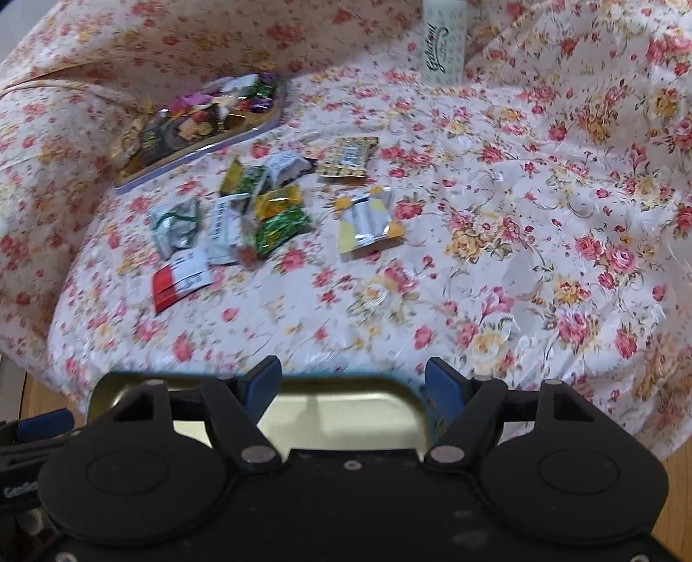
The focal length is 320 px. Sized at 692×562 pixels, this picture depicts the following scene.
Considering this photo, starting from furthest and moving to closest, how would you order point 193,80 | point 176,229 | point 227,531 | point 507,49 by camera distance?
point 193,80 > point 507,49 > point 176,229 > point 227,531

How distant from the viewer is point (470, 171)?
296mm

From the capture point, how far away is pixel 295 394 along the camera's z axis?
235 mm

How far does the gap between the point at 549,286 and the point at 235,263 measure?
0.914ft

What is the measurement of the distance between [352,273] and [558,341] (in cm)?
17.2

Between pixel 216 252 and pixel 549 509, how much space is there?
308 mm

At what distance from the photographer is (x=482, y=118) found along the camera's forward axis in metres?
0.339

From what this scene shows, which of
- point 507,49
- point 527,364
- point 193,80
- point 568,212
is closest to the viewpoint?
point 527,364

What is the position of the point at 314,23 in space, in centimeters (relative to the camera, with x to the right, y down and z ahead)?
(-6.4, -40.6, 38.0)

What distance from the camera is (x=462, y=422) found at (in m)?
0.068

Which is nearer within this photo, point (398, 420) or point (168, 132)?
point (398, 420)

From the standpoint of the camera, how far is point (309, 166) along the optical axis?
0.331 m

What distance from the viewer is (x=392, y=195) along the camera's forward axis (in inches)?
11.77

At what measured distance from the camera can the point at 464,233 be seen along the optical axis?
0.261m

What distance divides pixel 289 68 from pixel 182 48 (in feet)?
0.652

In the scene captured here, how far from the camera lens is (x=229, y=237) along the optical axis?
0.278 m

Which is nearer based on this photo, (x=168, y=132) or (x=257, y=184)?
(x=257, y=184)

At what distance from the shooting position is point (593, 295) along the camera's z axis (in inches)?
8.21

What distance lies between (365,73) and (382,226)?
0.370 m

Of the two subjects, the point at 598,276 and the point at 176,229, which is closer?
the point at 598,276

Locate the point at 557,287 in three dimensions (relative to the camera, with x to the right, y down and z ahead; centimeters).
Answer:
(16.1, 0.3, 22.1)

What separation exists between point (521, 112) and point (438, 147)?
0.475 feet

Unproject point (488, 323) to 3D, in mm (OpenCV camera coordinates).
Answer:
(96, 29, 220)
